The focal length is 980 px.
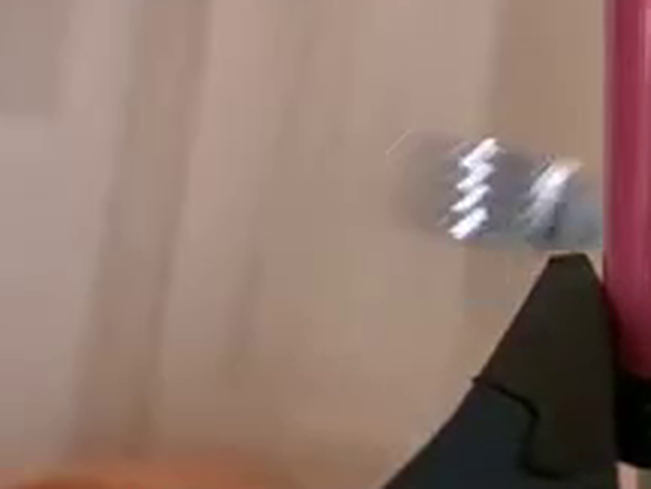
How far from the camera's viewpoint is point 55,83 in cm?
34.3

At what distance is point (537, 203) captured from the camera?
0.290 meters

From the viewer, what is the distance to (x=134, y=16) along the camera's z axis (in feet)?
1.094

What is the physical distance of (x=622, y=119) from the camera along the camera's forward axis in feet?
0.285

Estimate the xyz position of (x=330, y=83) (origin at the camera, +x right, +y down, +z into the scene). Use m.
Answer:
(0.002, -0.051, 0.312)

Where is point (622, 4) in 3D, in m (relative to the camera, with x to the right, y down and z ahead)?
(0.027, -0.022, 0.086)

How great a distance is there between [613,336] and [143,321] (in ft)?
0.866

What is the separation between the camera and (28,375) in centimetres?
34.6

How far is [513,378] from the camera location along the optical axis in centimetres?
7.6

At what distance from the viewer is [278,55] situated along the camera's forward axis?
318 mm

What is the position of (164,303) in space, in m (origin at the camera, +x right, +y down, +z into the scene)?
(-0.048, 0.018, 0.331)

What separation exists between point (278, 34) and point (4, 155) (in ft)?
0.328

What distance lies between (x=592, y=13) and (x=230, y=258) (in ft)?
0.448

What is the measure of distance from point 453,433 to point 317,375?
0.813 feet

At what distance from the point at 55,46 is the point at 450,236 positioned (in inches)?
5.73

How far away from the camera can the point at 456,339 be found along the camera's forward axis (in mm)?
300

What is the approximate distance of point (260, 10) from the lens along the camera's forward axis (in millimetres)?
319

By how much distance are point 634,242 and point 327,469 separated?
0.780 feet
